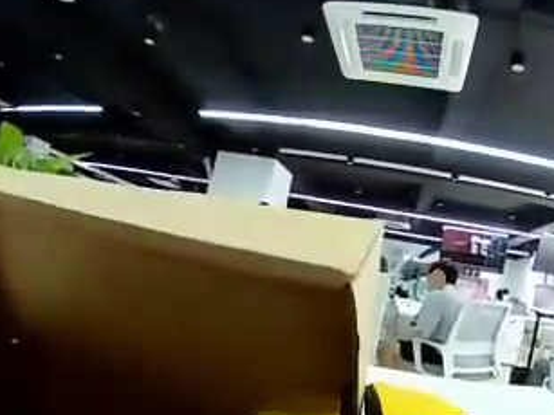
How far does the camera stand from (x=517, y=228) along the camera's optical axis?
196.33 inches

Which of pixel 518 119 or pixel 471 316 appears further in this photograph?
pixel 518 119

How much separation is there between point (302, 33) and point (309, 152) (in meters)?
2.416

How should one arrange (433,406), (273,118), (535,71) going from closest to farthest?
(433,406), (535,71), (273,118)

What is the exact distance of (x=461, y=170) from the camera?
175.28 inches

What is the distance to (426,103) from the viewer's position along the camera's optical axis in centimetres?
325.9

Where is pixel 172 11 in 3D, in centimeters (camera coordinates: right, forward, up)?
(-91.1, 273.0, 157.2)

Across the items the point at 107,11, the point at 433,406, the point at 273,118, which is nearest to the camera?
the point at 433,406

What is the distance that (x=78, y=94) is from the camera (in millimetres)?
4412

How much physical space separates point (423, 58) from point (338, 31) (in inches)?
24.10

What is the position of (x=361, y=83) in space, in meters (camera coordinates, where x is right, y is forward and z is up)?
(0.733, 3.218, 1.113)

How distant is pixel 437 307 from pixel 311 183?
363.5cm

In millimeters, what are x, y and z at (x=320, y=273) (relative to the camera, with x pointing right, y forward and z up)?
(9, 82, -14)

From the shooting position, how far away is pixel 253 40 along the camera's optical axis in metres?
2.961

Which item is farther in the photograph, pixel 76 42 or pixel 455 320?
pixel 76 42

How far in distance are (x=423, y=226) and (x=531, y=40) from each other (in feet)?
11.329

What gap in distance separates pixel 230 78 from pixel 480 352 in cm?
326.7

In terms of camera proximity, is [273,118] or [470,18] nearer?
[470,18]

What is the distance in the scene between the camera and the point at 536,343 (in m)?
2.782

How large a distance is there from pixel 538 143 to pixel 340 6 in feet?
8.906

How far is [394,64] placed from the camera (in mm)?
2500

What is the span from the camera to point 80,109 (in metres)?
4.582

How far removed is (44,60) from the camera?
3638 millimetres
